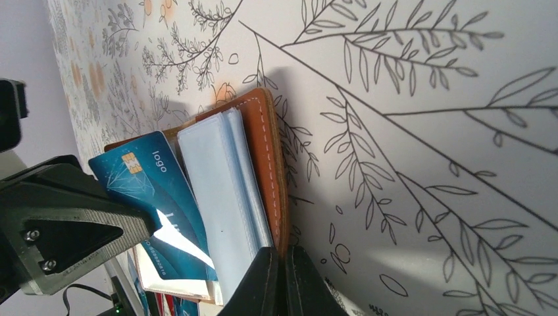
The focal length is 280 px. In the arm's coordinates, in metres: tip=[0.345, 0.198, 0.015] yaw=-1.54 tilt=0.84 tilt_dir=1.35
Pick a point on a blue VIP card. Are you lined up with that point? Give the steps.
Blue VIP card: pixel (136, 170)
Spot straight below the gripper: (301, 252)
Gap right in the image ≈ -0.096 m
Gap up in the image ≈ 0.016 m
Image right, in the arm's axes = (cos(yaw), sin(yaw)) = (cos(-1.54), sin(-1.54)) = (0.031, -1.000)
Image up, in the arm's axes = (-sin(yaw), cos(yaw)) = (1.000, 0.031)
Move = gap right * image right + gap up * image up = -0.096 * (0.031, -1.000) + 0.016 * (1.000, 0.031) = (0.013, 0.096) m
Goal = tip + move = (0.345, 0.198) + (0.013, 0.096) = (0.358, 0.294) m
Length of the move = sqrt(0.013^2 + 0.096^2) = 0.097 m
Lined up (within 0.02 m)? 0.097 >= 0.02, so no
